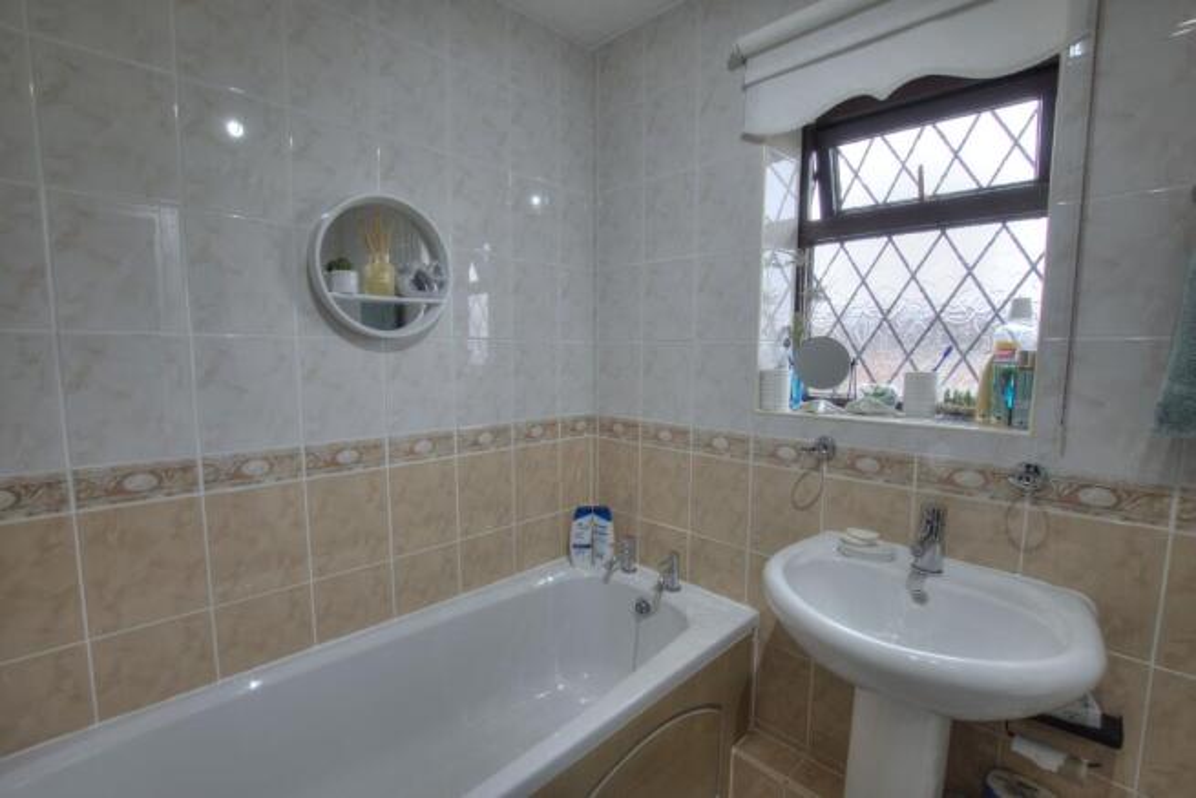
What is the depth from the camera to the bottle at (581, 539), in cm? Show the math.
Edges: (582, 506), (579, 565)
True size across the view ≈ 21.1 cm
Apparent size = √((582 - 579)² + (565 - 506)²) = 59 px
Focal length ≈ 500 px
Distance from the camera = focal length × true size / apparent size = 500 × 21.1 / 59 = 178.8 cm
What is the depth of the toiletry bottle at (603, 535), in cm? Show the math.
Edges: (603, 505), (603, 564)
True size across the view ≈ 20.9 cm
Apparent size = 564 - 505 = 59 px
Distance from the camera = focal length × true size / apparent size = 500 × 20.9 / 59 = 177.1 cm
